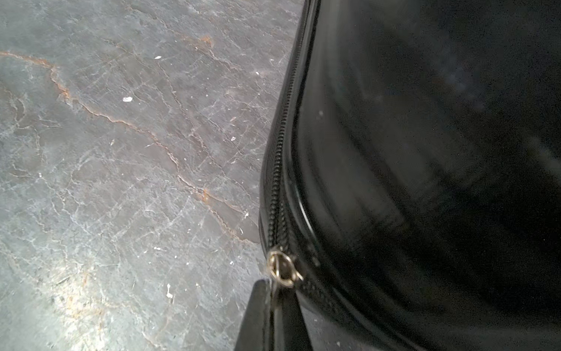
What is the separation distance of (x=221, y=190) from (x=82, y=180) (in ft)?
0.356

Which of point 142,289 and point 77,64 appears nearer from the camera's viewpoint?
point 142,289

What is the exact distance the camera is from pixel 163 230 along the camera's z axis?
0.187m

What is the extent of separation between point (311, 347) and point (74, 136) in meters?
0.242

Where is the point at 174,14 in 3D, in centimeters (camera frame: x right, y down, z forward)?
(-13.4, -18.9, 29.8)

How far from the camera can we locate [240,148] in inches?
9.00

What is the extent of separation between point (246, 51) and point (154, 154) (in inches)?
6.22

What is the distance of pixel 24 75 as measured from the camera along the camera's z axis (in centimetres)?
22.4

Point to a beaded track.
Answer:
(277, 169)

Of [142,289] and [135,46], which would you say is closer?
[142,289]

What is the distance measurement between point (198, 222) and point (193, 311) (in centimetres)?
5.6

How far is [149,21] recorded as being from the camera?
0.937 feet

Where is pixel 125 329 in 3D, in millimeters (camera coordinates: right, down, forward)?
(-97, 89, 159)

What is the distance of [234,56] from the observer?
0.281 m

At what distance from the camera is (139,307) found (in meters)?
0.165

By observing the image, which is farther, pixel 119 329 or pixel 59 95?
pixel 59 95

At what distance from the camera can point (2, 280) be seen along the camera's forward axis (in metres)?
0.158

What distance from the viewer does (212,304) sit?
172 millimetres
